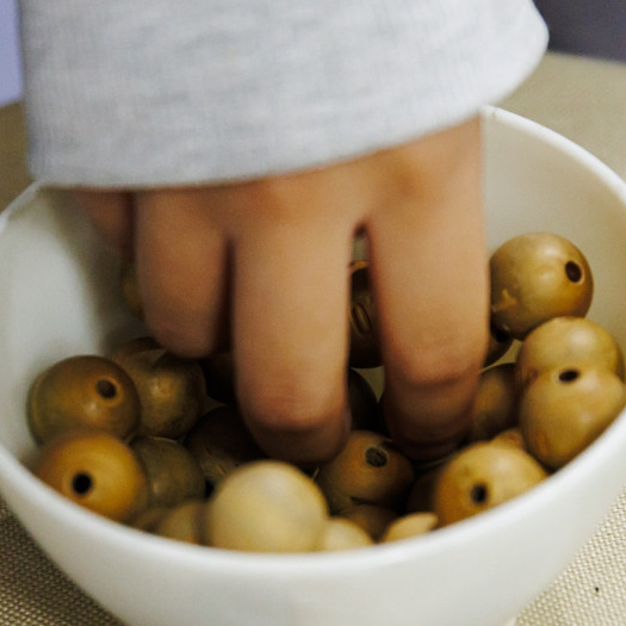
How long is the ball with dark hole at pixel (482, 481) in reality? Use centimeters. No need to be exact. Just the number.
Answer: 2
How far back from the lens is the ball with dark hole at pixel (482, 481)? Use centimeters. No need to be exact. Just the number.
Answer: 29
